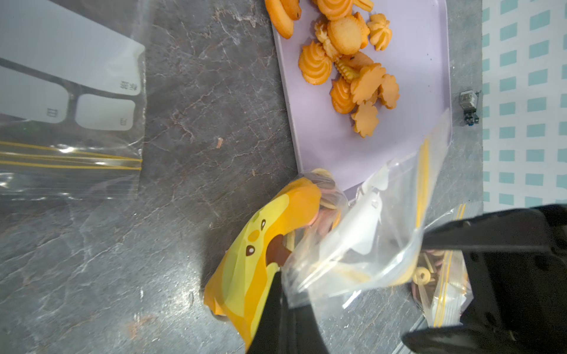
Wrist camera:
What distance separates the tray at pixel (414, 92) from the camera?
33.1 cm
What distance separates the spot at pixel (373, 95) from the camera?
25.2 cm
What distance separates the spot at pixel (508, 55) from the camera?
51.6 cm
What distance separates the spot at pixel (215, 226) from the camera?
16.9 cm
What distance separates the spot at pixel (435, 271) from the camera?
29.9 cm
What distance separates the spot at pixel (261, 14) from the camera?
18.3 cm
